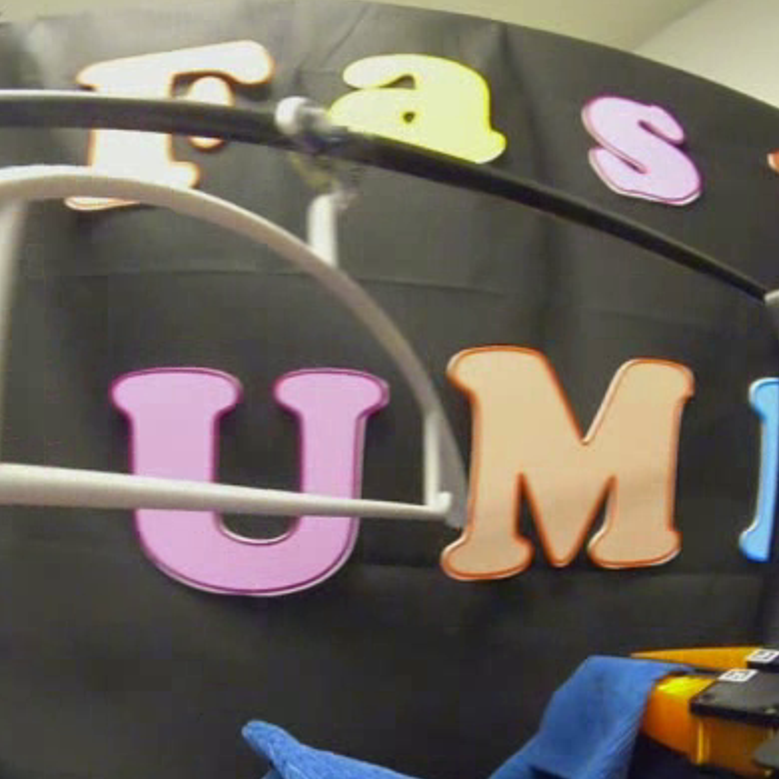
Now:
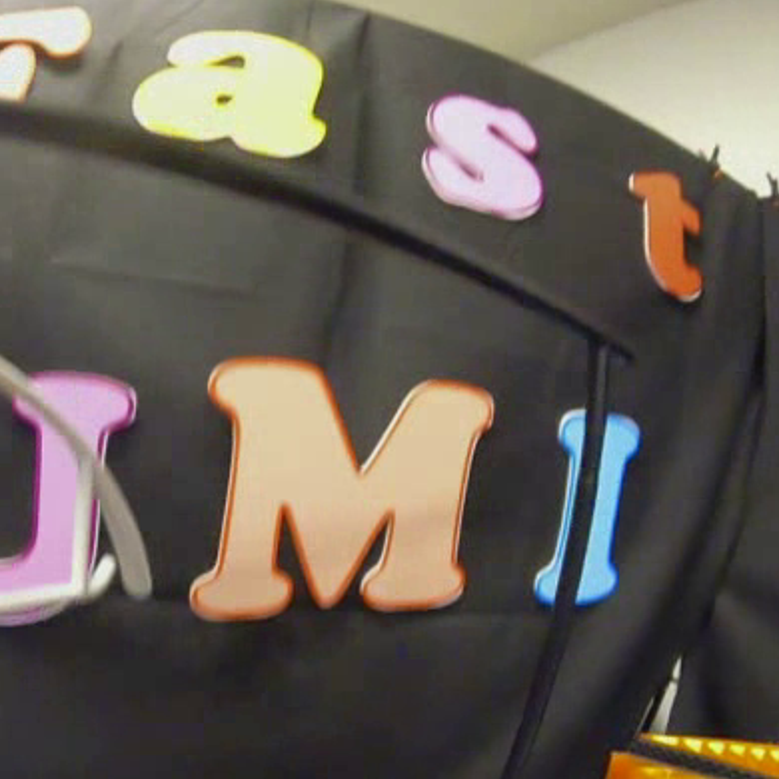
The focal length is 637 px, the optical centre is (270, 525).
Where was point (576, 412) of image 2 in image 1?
[765, 380]
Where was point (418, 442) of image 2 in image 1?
[631, 414]
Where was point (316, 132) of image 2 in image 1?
[497, 142]
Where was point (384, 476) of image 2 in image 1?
[604, 446]
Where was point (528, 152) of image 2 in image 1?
[678, 143]
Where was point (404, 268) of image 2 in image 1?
[600, 259]
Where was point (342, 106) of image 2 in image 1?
[510, 115]
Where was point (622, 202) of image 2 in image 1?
[768, 181]
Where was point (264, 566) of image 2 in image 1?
[506, 531]
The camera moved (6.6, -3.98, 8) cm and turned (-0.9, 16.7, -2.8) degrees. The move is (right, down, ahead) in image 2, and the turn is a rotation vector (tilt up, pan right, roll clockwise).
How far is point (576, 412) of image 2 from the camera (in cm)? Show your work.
In image 1: (765, 380)
Lens distortion: too large to triangulate
Depth ~ 73.1 cm
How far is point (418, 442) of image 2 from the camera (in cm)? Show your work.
In image 1: (631, 414)
Lens distortion: too large to triangulate
Depth ~ 65.8 cm
